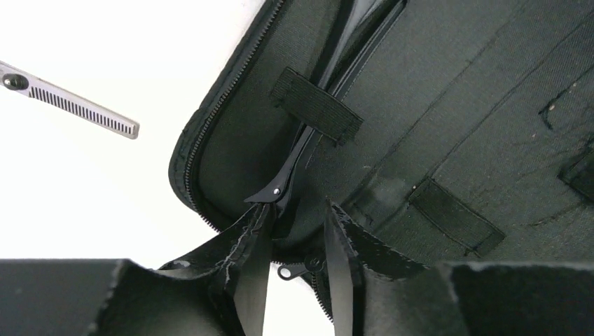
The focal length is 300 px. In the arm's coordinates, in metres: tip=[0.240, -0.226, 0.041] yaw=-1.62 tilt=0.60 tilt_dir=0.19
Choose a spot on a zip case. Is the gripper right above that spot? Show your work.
Zip case: pixel (403, 108)
Where the gripper would land: (299, 205)
Offset right in the picture ≈ 0.049 m
Offset up in the picture ≈ 0.051 m
Picture right, in the arm's axes = (cos(yaw), sin(yaw)) = (cos(-1.62), sin(-1.62)) = (-0.049, -0.999)
Picture up, in the arm's axes = (-sin(yaw), cos(yaw)) = (0.999, -0.049)
Move = offset right * picture right + offset up * picture up = 0.049 * (-0.049, -0.999) + 0.051 * (0.999, -0.049) = (0.049, -0.051) m
New position = tip + move = (0.240, -0.226) + (0.049, -0.051) = (0.289, -0.277) m
Length of the move = sqrt(0.049^2 + (-0.051)^2) = 0.071 m
Lined up (within 0.02 m)? 0.071 >= 0.02, so no
